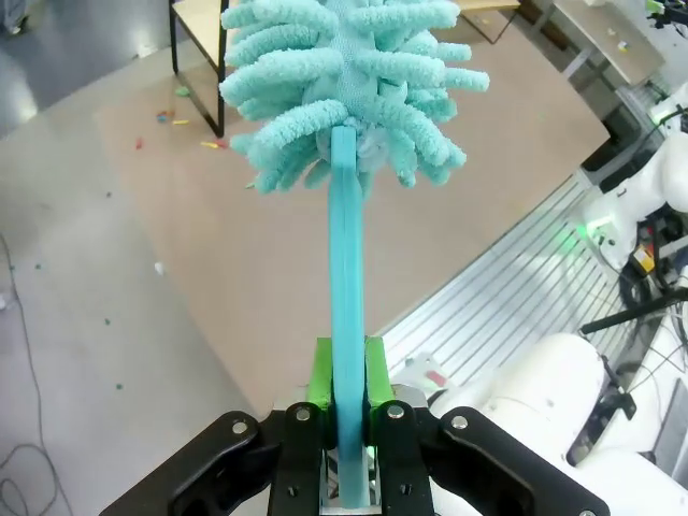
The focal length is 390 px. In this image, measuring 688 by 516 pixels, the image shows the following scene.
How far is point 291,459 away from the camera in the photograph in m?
0.084

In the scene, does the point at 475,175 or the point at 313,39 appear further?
the point at 475,175

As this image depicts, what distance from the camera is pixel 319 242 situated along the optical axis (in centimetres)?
62.8

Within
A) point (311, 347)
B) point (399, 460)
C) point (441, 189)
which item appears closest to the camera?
point (399, 460)

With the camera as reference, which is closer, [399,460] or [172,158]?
[399,460]

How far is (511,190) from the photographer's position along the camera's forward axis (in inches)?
32.75

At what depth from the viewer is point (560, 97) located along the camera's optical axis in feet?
3.676

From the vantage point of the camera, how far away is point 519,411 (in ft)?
1.055

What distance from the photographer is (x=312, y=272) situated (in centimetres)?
60.5

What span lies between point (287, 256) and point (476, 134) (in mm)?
579

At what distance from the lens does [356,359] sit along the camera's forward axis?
0.377 ft

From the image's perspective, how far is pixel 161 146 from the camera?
601mm

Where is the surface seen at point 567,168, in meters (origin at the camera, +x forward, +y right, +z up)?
(0.954, 0.660, 0.280)

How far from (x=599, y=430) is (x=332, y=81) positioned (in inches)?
34.83

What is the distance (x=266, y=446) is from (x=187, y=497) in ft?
0.081

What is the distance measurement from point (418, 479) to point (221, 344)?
0.482 metres

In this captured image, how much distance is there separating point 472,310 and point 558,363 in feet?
1.431

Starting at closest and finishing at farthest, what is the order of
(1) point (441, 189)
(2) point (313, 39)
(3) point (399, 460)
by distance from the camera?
(3) point (399, 460)
(2) point (313, 39)
(1) point (441, 189)

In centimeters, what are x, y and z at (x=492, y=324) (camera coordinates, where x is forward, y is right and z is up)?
(78.6, 33.8, -12.4)

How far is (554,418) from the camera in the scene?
12.25 inches

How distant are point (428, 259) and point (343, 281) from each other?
23.44 inches

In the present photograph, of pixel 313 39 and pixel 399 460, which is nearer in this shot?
pixel 399 460

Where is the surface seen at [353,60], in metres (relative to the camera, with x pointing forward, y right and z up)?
(0.106, 0.005, 0.062)
